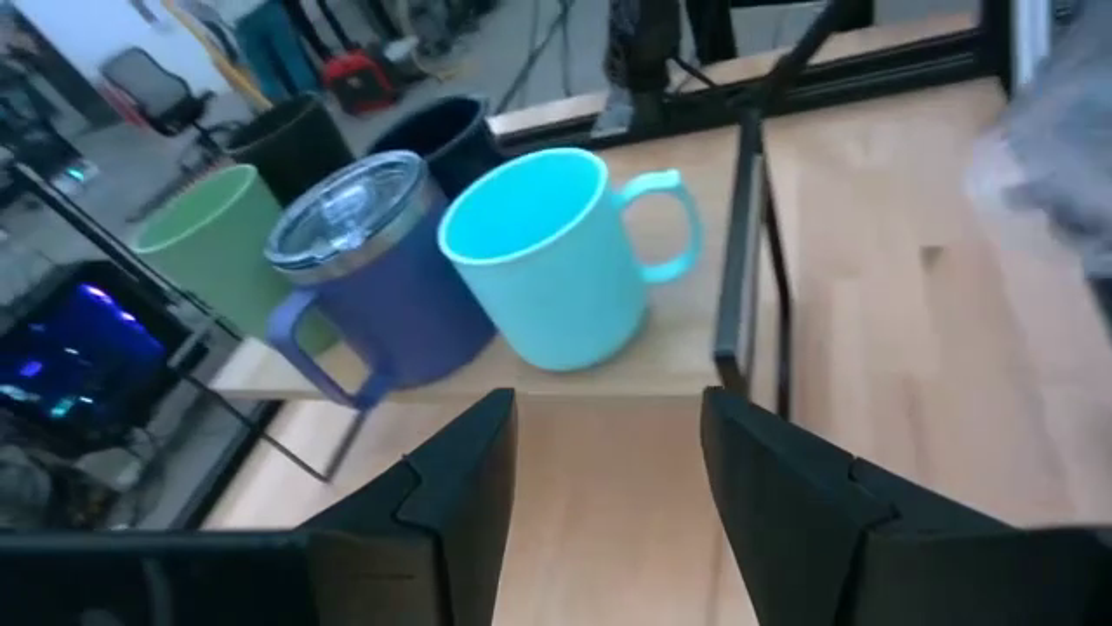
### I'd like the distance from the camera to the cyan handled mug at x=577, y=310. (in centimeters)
25.8 centimeters

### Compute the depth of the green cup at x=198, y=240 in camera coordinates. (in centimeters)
32.7 centimeters

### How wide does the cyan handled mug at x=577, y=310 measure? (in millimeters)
108 millimeters

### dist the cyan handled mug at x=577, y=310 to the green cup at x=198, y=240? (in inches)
9.2 inches

